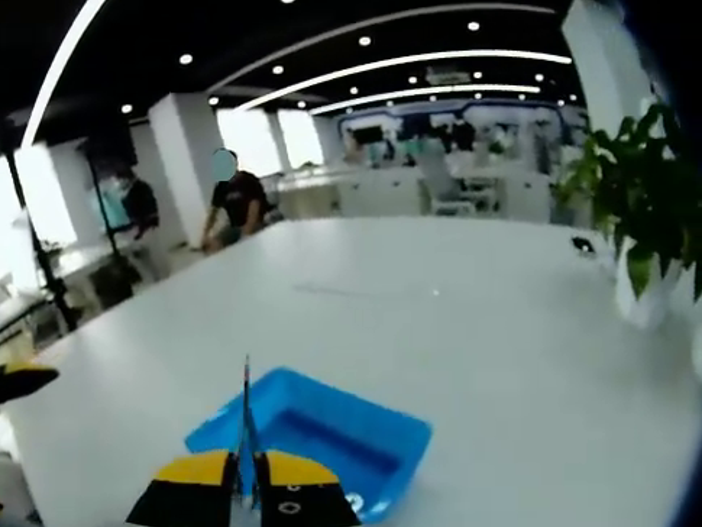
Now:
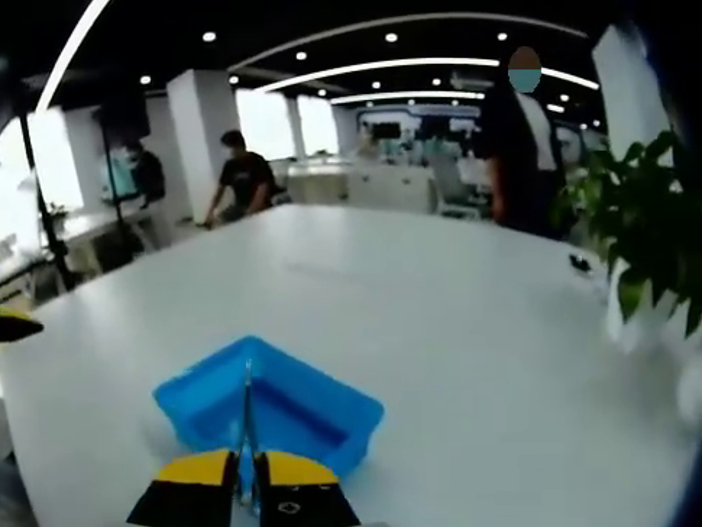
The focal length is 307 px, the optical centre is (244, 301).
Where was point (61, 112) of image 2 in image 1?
[46, 147]
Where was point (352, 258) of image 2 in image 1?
[360, 270]
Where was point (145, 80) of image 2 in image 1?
[126, 108]
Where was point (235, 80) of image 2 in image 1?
[215, 101]
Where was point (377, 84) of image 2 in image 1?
[354, 90]
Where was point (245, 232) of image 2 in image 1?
[244, 254]
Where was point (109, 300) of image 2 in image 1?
[115, 338]
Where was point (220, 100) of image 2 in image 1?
[202, 122]
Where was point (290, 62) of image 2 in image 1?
[267, 77]
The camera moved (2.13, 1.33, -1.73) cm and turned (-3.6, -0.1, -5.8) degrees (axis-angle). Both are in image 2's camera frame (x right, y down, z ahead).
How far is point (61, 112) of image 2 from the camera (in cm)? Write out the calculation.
Same point in image 1: (46, 147)
Lens distortion: too large to triangulate
Estimated depth ~ 304.7 cm
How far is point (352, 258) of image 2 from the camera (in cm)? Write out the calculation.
Same point in image 1: (360, 270)
Lens distortion: too large to triangulate
Estimated depth ~ 61.6 cm
